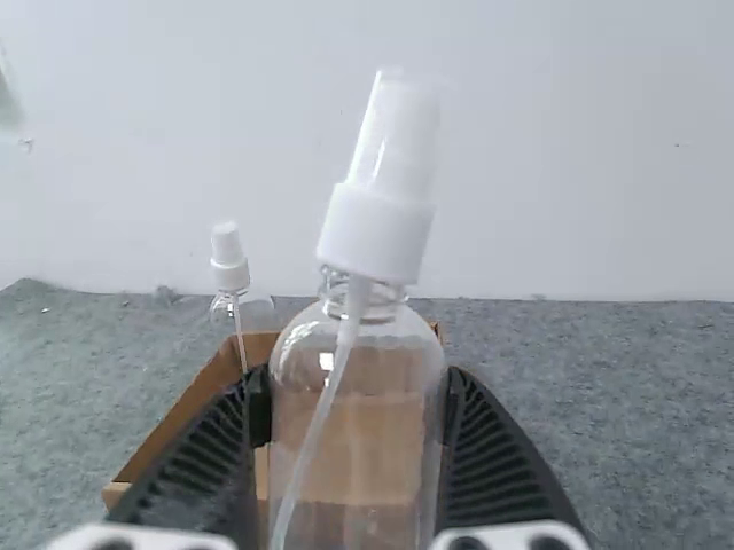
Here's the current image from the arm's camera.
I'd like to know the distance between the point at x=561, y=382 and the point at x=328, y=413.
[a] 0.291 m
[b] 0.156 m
[a] 0.291 m
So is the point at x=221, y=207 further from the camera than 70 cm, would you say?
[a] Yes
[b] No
[b] No
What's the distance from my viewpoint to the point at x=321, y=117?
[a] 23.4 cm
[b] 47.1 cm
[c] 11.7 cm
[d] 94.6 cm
[b] 47.1 cm
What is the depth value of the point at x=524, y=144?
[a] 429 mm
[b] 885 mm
[a] 429 mm
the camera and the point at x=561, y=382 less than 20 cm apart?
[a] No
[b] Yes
[a] No
